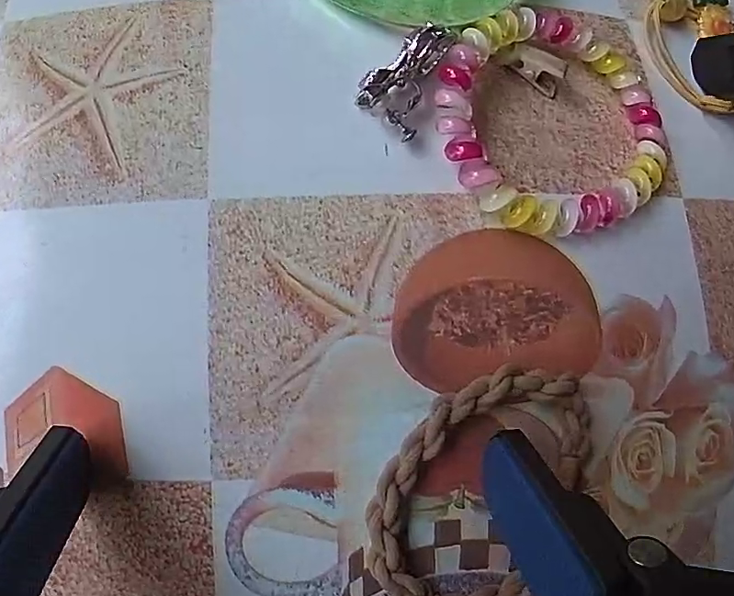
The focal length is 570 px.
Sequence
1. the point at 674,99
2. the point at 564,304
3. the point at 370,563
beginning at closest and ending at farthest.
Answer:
the point at 370,563
the point at 564,304
the point at 674,99

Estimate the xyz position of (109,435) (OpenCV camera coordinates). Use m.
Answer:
(-0.055, 0.031, 0.112)

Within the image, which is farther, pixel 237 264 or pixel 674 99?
pixel 674 99

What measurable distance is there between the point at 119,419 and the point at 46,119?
0.080 m

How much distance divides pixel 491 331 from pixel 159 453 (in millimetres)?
79

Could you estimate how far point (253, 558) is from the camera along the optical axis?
0.111 metres

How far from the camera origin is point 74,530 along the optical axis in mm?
106

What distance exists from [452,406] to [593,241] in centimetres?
5.8

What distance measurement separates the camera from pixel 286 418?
4.68 inches

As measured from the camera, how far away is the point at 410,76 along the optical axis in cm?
12.8

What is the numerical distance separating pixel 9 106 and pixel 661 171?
17.9 centimetres

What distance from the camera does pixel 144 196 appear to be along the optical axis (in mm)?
124

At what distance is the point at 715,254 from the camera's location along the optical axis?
144 millimetres

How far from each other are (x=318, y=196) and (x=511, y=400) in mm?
65

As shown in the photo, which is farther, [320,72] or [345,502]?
[320,72]

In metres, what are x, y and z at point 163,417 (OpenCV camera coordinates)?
(-0.043, 0.026, 0.115)

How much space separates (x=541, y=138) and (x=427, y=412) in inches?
3.05

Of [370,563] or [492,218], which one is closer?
[370,563]

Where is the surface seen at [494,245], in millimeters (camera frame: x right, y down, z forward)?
(31, -12, 134)

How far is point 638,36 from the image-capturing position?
6.22 inches

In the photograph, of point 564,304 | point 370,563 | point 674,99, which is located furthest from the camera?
point 674,99

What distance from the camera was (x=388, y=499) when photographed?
0.112 metres

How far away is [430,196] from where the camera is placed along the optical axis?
134mm
